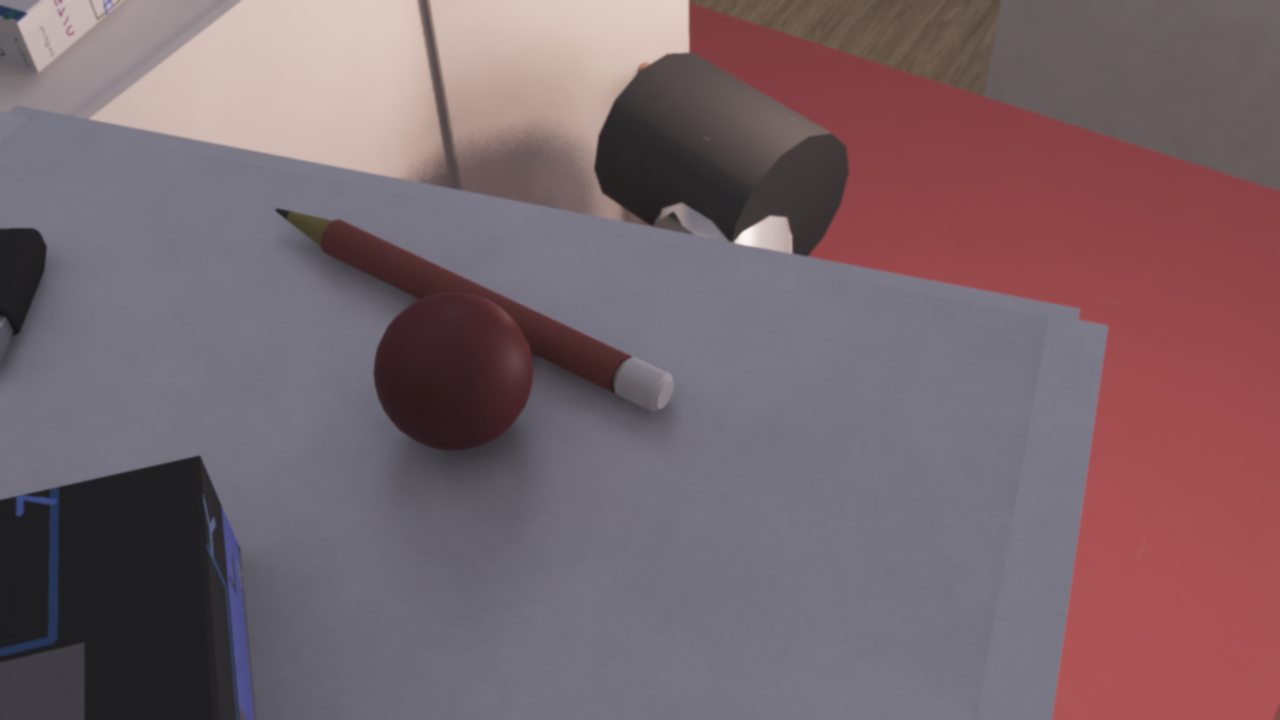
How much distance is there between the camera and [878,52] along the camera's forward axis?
2.690 meters

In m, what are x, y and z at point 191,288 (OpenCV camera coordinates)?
(-0.090, -0.014, 0.287)

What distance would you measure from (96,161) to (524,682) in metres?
0.164

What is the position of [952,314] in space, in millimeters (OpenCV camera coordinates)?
(60, -9, 275)

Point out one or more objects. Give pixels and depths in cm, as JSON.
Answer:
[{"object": "pen", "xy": [534, 324], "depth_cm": 26.7}]

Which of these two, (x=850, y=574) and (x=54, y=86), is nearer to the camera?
(x=850, y=574)

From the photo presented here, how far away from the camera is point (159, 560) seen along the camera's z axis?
0.210 metres

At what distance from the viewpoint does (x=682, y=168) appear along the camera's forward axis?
2.302 feet

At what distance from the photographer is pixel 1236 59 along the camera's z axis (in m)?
2.159

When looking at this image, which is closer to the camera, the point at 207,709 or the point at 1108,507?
the point at 207,709

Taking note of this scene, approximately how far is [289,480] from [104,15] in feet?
1.577

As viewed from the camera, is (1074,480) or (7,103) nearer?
(1074,480)

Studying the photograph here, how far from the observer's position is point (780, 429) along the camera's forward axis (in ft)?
0.844

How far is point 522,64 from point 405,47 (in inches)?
2.89

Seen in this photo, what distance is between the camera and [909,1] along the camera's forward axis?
279.5 cm

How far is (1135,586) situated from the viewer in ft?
3.016

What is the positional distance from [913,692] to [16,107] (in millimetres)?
240

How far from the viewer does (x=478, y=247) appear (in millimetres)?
292
